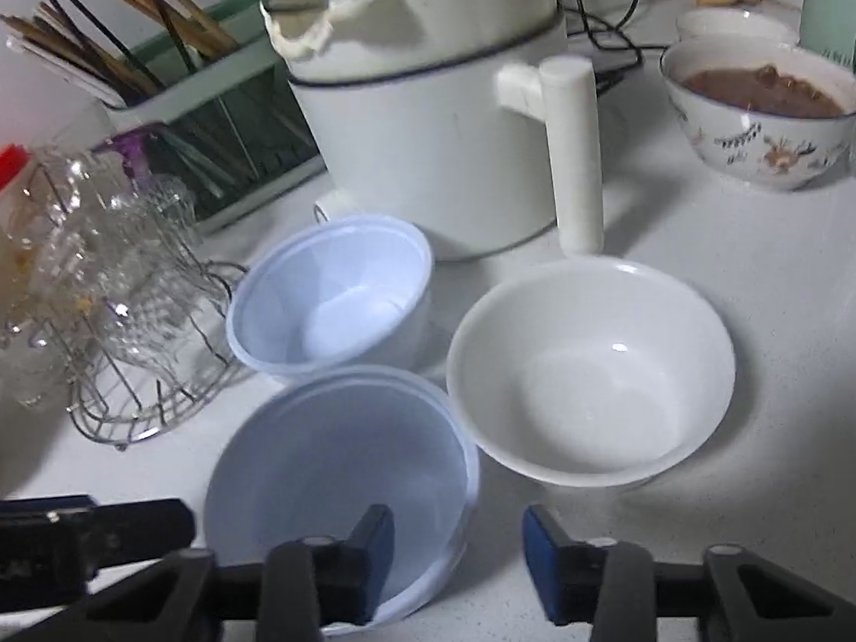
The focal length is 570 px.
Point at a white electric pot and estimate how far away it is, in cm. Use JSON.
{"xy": [482, 150], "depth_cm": 28.1}
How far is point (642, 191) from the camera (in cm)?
35.3
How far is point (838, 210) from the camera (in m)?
0.309
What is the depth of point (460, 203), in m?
0.309
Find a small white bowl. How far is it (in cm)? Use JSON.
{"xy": [592, 370], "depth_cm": 27.2}
